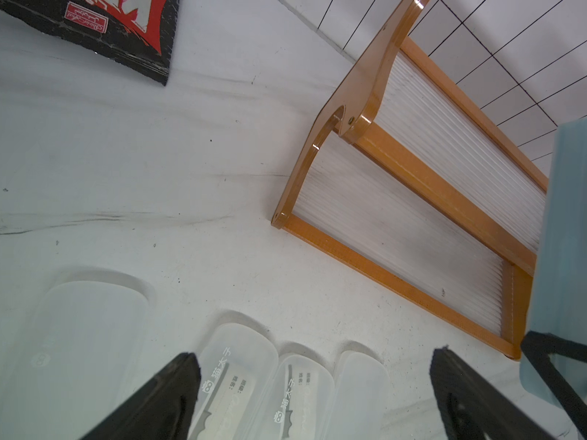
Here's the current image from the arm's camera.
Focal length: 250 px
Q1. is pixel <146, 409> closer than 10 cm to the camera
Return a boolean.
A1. true

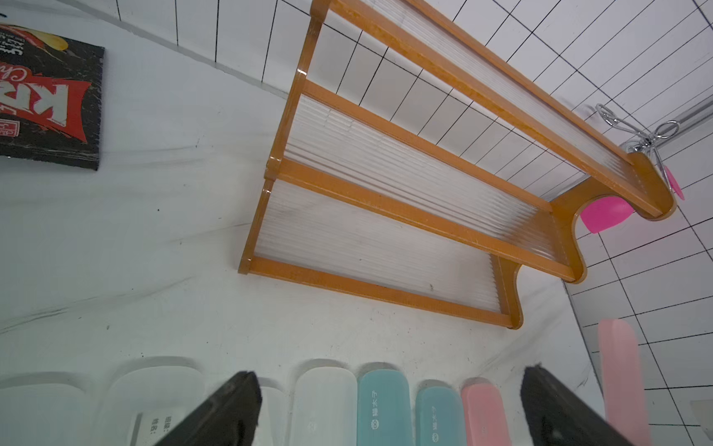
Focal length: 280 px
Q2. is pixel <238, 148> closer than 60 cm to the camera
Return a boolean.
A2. true

